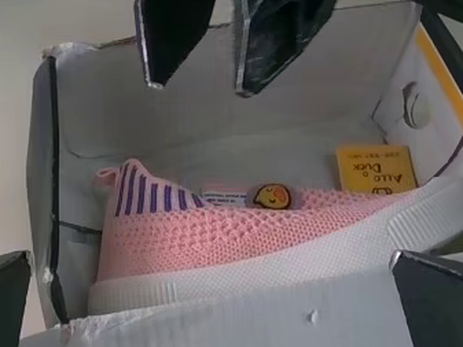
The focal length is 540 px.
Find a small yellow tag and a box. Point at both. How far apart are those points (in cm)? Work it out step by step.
Small yellow tag: pixel (371, 168), depth ≈ 24.2 cm
Box: pixel (384, 74), depth ≈ 25.3 cm
Difference across the image ≈ 4.7 cm
Depth difference = 25.3 - 24.2 = 1.1 cm
Distance = √(difference across the image² + depth difference²) = √(4.7² + 1.1²) = 4.8 cm
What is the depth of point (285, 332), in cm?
13.4
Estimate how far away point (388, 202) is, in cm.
19.1
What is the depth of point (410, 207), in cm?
17.5
